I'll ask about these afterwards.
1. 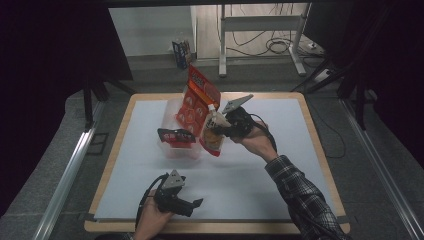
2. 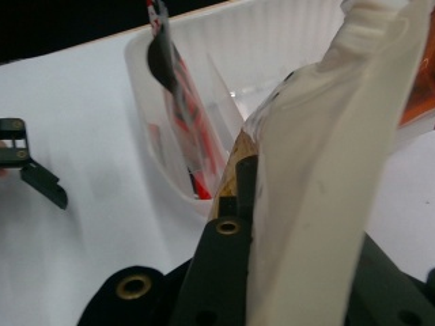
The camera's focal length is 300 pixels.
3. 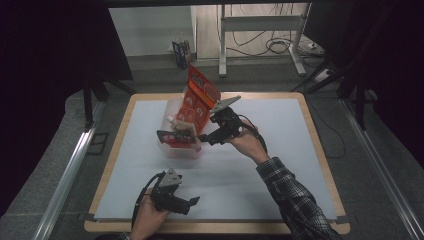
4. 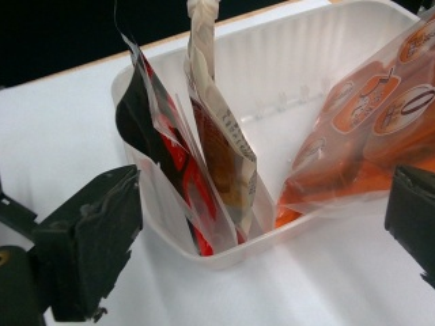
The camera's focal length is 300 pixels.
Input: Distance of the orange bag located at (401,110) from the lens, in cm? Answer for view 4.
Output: 14.9 centimetres.
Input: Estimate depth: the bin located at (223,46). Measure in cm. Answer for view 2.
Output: 26.9 centimetres.
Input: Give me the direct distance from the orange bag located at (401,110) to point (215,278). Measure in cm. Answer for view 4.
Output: 16.3 centimetres.
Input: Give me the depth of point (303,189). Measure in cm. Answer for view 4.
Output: 20.3 centimetres.
